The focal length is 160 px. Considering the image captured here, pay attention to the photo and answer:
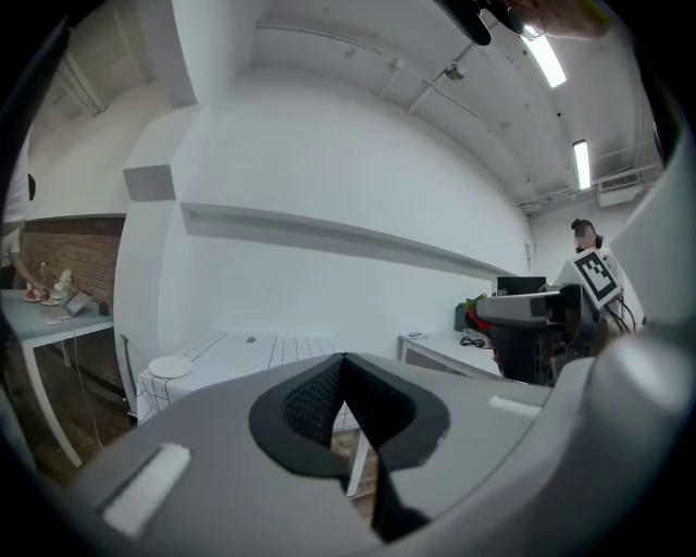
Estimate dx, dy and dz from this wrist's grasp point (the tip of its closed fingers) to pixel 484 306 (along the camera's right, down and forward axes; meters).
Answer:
(0.139, -0.021, 0.032)

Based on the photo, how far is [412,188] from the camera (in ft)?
3.834

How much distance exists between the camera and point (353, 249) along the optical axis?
3.716 feet

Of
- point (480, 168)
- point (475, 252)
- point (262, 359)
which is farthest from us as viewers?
point (480, 168)

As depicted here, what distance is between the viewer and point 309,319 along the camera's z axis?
101.2cm

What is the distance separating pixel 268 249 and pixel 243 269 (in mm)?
194

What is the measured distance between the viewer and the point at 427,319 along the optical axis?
4.358 feet

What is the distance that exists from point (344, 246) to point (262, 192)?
0.612 m

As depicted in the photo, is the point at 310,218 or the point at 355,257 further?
the point at 355,257

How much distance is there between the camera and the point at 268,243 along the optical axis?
3.134 ft

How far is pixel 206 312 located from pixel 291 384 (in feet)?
3.691

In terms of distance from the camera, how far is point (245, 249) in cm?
90.8

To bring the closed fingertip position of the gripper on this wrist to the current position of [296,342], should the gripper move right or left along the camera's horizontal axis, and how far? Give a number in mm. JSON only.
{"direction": "left", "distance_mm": 291}

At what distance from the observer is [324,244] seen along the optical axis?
1.070 m

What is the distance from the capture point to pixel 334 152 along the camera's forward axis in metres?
0.969

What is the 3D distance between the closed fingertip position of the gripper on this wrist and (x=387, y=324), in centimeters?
117.0

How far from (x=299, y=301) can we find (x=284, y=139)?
1078 mm

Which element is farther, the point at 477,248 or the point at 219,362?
the point at 477,248

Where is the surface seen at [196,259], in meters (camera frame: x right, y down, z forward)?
(-0.920, -0.101, 0.802)

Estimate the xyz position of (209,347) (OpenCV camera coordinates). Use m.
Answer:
(-0.618, 0.326, 0.582)

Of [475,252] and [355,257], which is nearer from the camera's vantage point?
[355,257]

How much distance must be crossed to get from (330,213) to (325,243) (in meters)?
0.210

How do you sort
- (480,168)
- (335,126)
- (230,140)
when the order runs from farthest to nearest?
(480,168)
(335,126)
(230,140)

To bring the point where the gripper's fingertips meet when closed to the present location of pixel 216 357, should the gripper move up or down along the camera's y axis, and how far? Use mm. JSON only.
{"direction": "down", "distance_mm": 276}

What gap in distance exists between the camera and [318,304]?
1.035m

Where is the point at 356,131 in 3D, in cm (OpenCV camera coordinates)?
(8.2, -114.1, 104.2)

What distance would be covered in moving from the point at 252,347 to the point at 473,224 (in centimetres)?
214.0
